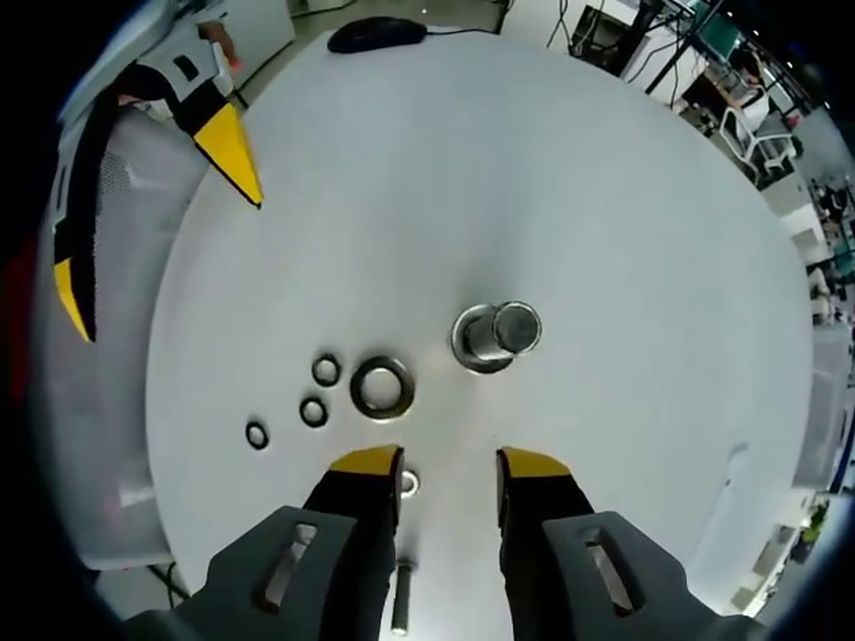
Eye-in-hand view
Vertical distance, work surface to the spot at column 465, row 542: 0 cm.
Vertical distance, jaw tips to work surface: 2 cm.
